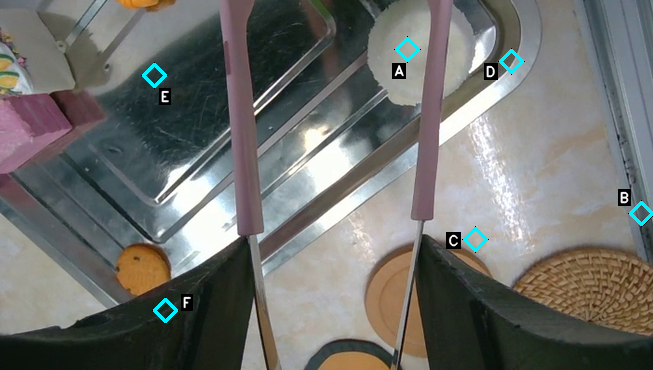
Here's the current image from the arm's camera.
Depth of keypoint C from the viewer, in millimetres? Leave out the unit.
255
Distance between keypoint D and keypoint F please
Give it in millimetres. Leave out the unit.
204
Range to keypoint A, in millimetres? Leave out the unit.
196
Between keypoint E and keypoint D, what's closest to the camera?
keypoint D
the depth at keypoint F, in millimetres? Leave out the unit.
79
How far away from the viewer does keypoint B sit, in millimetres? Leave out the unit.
241
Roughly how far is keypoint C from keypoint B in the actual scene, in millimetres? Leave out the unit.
104
